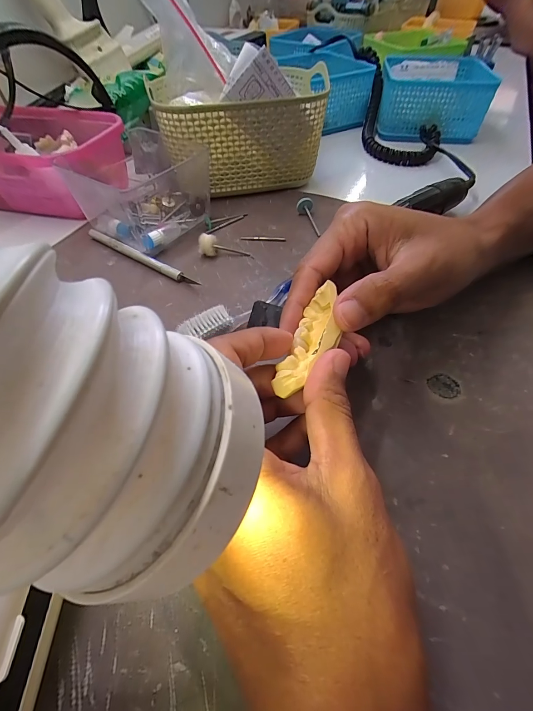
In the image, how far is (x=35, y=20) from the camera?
37.0 cm

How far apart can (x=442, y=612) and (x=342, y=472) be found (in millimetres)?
84

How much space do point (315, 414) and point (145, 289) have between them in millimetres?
191

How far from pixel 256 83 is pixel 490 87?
311 mm

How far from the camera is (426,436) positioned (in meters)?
0.175

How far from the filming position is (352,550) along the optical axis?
0.089 m

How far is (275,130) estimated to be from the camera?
294 millimetres

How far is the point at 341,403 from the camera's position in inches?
4.90

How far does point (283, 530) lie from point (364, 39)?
2.570ft

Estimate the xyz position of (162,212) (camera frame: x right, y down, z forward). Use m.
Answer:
(-0.103, -0.141, 0.310)

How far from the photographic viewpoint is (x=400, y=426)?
0.179 meters

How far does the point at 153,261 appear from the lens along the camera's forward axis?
0.265 m

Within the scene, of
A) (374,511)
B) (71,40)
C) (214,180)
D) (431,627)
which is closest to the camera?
(374,511)

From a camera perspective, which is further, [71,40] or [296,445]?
[71,40]

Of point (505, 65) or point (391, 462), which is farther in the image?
point (505, 65)

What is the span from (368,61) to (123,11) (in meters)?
0.417

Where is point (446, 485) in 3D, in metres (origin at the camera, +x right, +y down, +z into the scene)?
(0.092, 0.066, 0.160)

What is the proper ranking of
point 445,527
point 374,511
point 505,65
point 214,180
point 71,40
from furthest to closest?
point 505,65
point 71,40
point 214,180
point 445,527
point 374,511

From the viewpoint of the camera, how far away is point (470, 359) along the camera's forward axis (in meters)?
0.207

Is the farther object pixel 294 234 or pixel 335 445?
pixel 294 234

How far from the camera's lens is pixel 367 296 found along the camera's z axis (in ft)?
0.483

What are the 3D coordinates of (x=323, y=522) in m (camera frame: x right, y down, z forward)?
(0.016, 0.048, 0.090)

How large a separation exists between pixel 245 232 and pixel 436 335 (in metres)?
0.190
